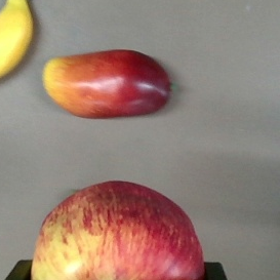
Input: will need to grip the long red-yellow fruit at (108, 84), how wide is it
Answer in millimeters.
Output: 60 mm
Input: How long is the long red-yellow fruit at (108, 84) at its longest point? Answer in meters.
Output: 0.116 m
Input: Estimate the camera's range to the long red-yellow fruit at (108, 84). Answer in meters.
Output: 0.356 m
